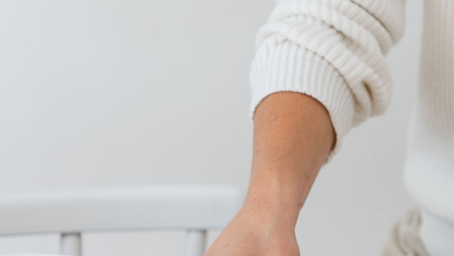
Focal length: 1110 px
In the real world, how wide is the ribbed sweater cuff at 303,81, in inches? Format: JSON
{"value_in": 4.1}
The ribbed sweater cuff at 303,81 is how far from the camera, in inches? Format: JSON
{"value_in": 39.9}
